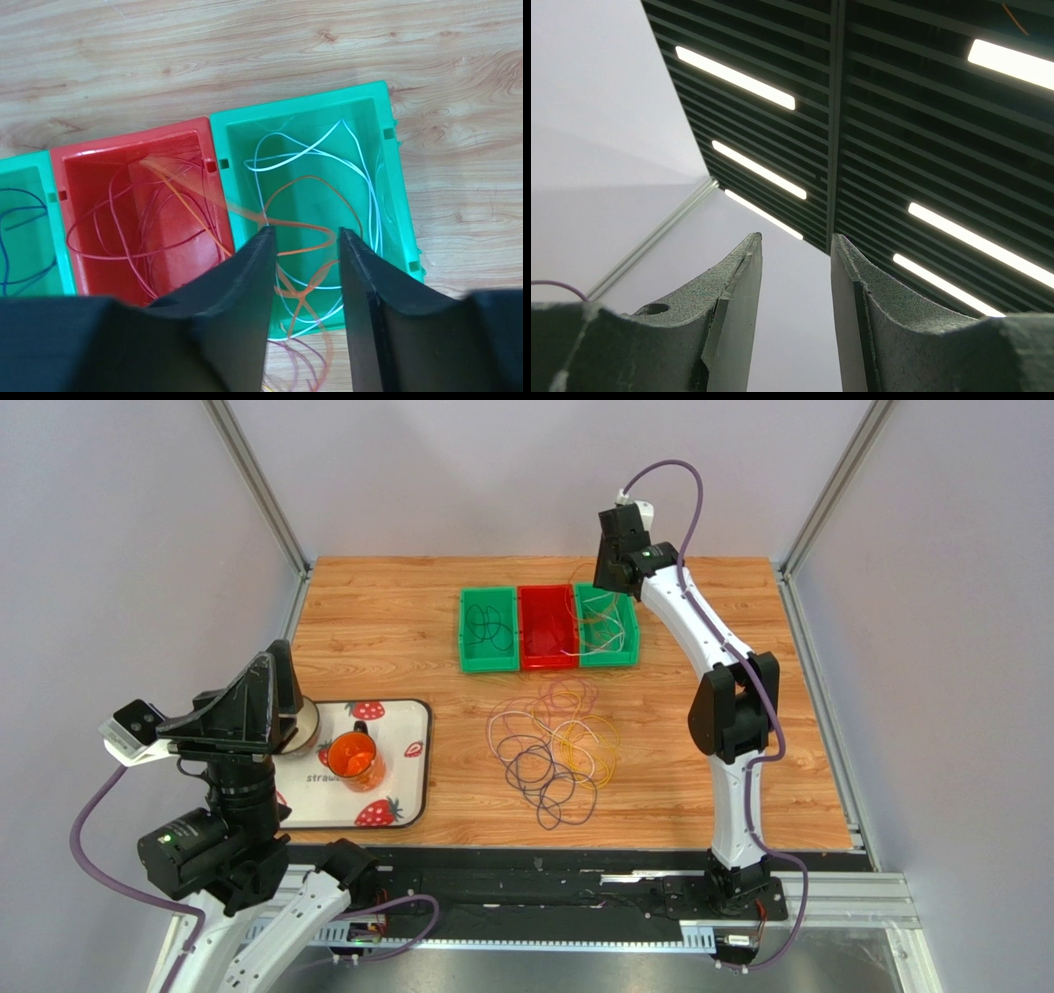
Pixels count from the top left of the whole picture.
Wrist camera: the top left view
**How far to go forward till I'm level with the red bin at pixel (129, 137) (millimetres)? Reply in plain English.**
The gripper's remaining advance to be level with the red bin at pixel (129, 137) is 104 millimetres.

**left or right for the red bin at pixel (129, 137)
Reply in plain English.**
In this image, the red bin at pixel (129, 137) sits on the gripper's left.

